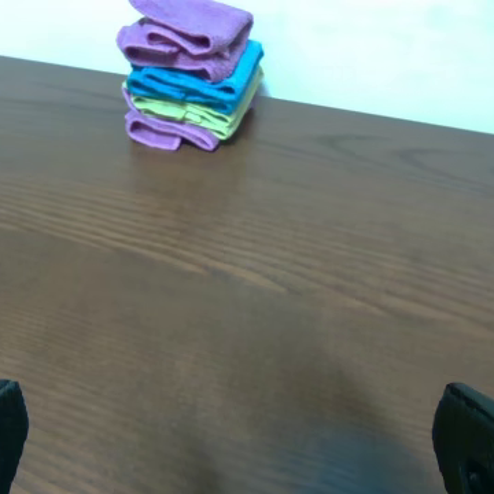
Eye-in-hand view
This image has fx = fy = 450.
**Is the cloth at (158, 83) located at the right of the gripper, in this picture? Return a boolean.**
false

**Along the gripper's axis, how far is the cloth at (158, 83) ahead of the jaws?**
406 mm

